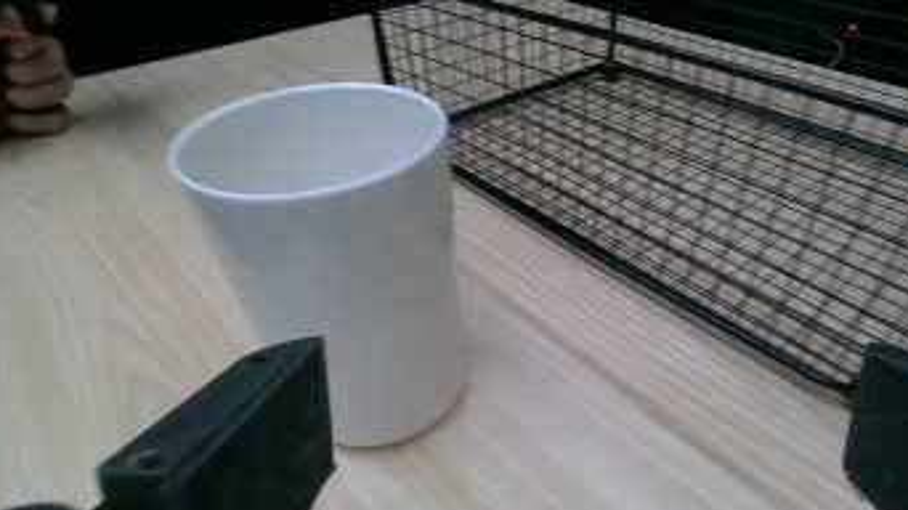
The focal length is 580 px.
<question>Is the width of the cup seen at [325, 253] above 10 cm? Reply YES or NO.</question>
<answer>NO.</answer>
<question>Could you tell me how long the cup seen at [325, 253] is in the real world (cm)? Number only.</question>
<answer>11.8</answer>
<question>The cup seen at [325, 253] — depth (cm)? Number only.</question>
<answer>14.1</answer>
